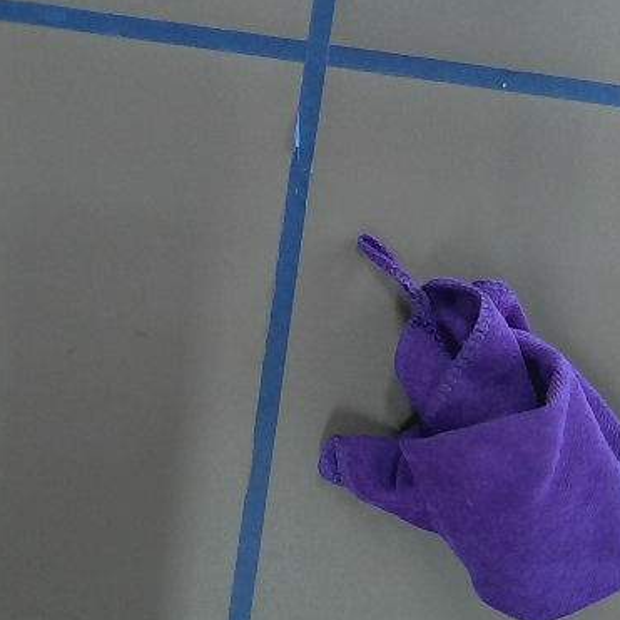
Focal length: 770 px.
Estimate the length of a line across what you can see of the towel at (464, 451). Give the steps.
Real size ≈ 10.1 cm
Endpoints: (410, 523), (548, 344)
Size in the image = √((548 − 410)² + (523 − 344)²) = 226 px
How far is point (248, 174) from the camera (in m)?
0.36
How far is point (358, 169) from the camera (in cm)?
35.8
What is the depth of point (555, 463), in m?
0.29
